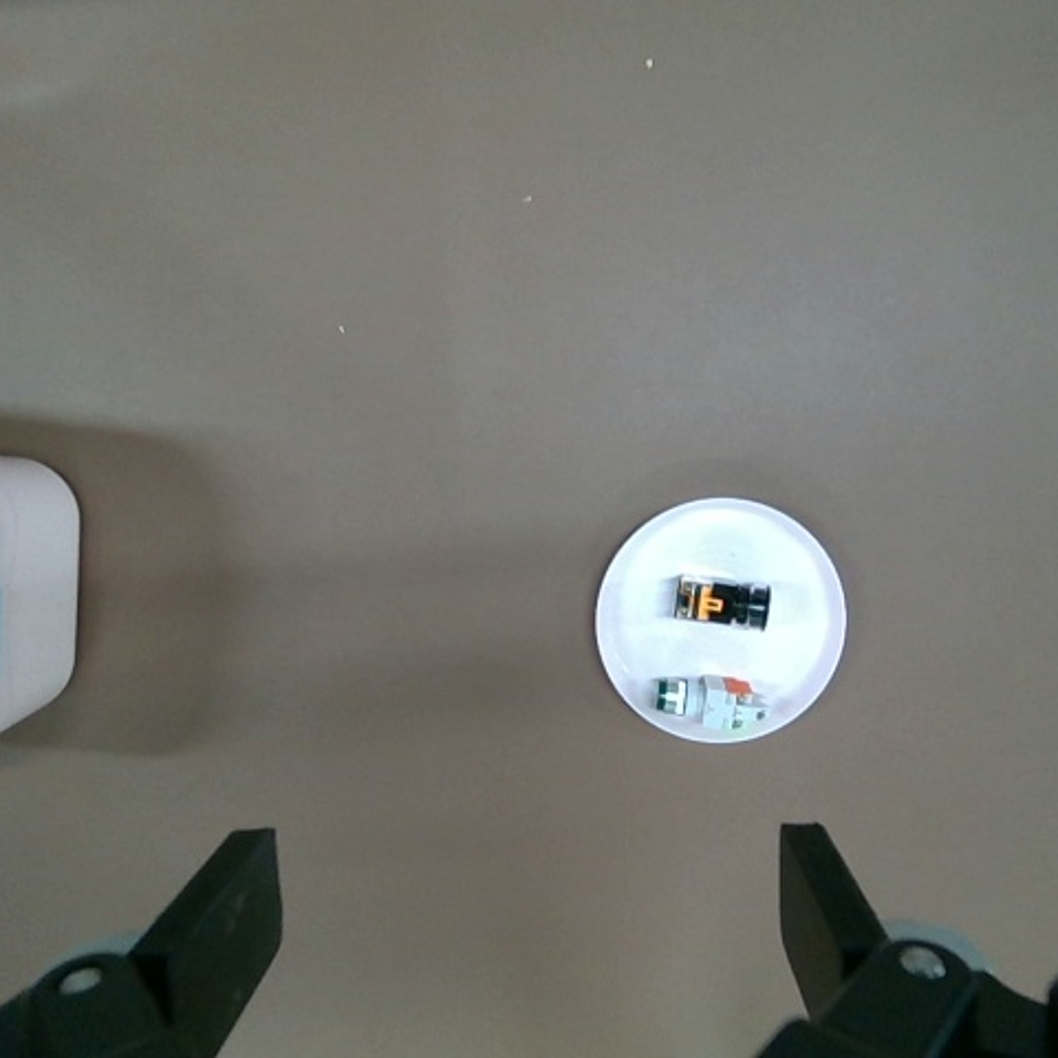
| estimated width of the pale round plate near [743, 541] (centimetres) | 18.6 |
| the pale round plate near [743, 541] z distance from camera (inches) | 25.2 |
